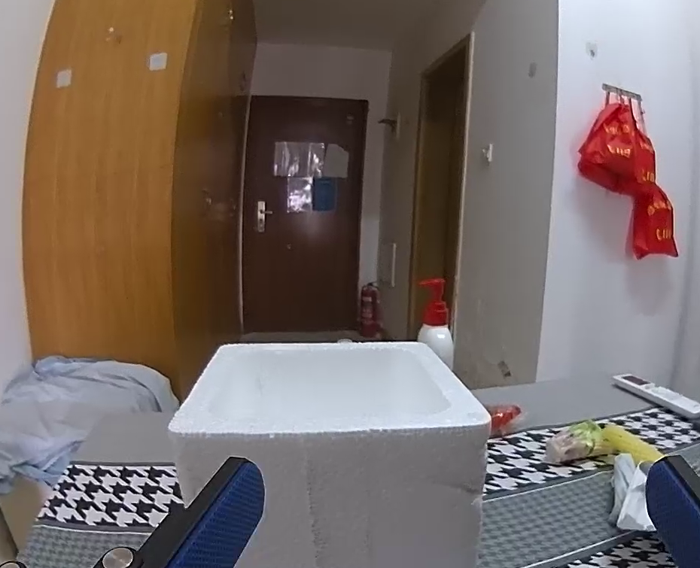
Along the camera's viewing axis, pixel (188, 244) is 175 centimeters out.
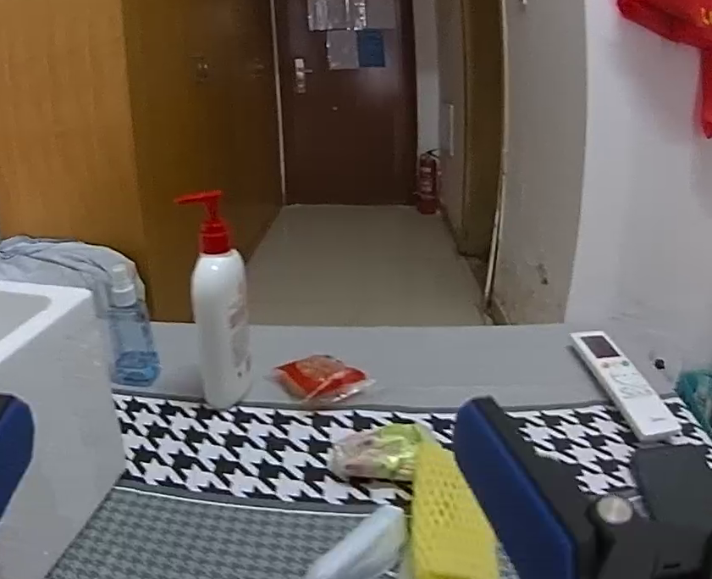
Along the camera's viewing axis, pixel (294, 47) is 356 centimeters out.
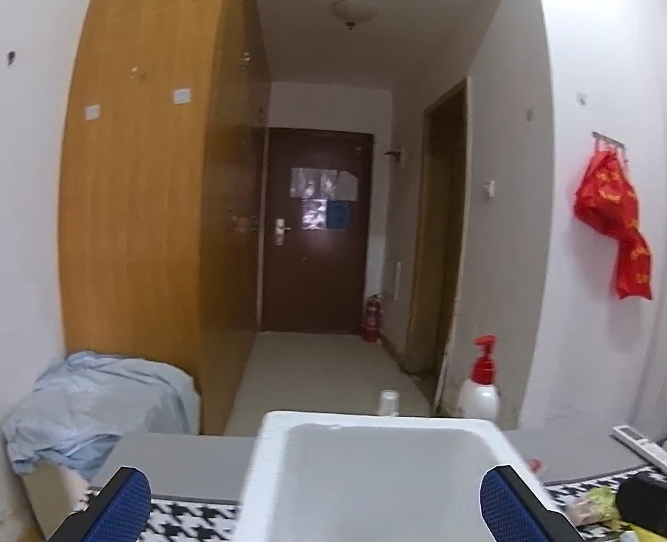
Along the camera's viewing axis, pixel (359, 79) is 365 centimeters out.
